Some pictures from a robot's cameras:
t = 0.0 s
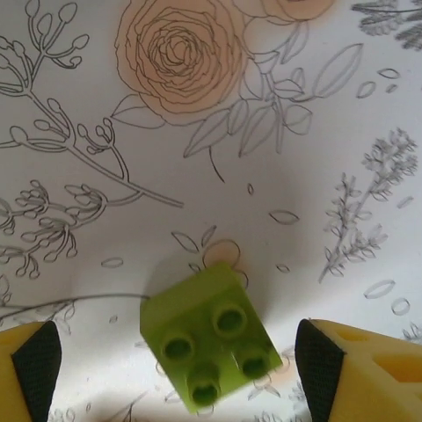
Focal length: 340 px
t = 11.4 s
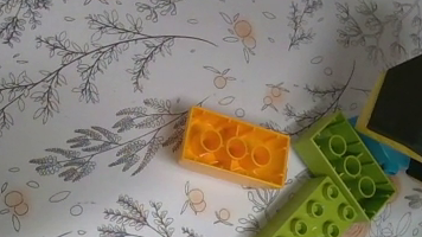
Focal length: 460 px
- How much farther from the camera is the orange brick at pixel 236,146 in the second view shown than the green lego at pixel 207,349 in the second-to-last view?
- 16.8 cm
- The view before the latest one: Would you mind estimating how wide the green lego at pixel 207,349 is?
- ~3.1 cm
